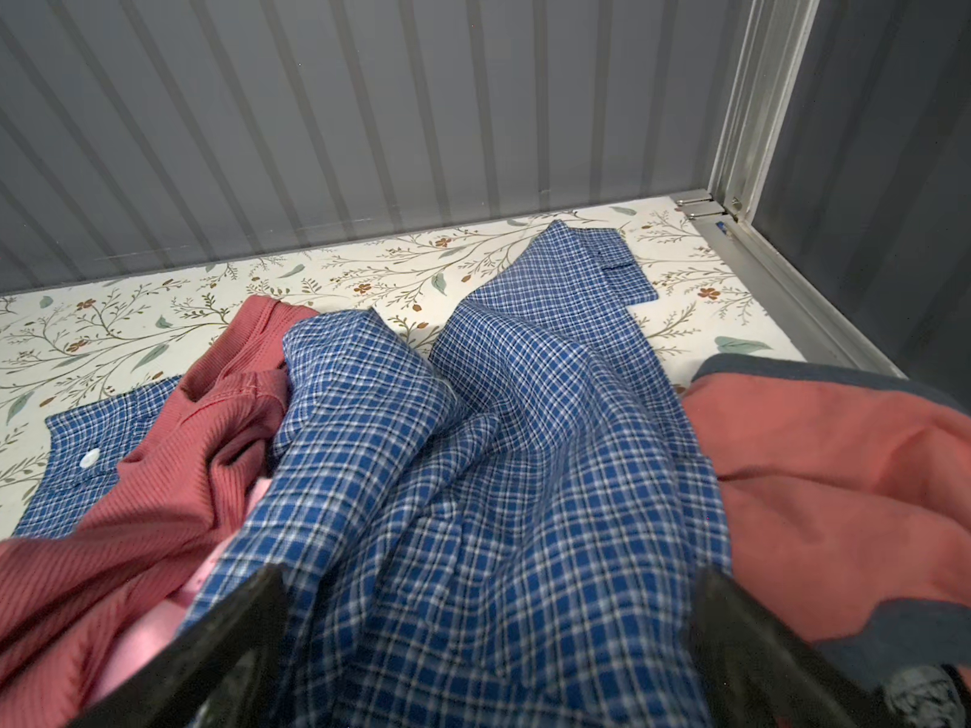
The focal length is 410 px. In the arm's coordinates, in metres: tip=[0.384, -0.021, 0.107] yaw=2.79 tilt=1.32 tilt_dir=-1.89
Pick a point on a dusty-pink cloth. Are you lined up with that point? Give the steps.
Dusty-pink cloth: pixel (148, 635)
Spot straight below the gripper: (492, 618)
Offset right in the image ≈ -0.090 m
Offset up in the image ≈ -0.002 m
Image right, in the arm's axes = (cos(yaw), sin(yaw)) = (cos(2.79), sin(2.79)) = (-0.939, 0.344)
Image up, in the arm's axes = (-sin(yaw), cos(yaw)) = (-0.344, -0.939)
Move = offset right × image right + offset up × image up = -0.090 × (-0.939, 0.344) + (-0.002) × (-0.344, -0.939) = (0.085, -0.029) m
New position = tip + move = (0.384, -0.021) + (0.085, -0.029) = (0.469, -0.050) m
Length of the move = √(0.085² + (-0.029)²) = 0.090 m
Lined up (within 0.02 m)? 0.090 ≥ 0.02, so no
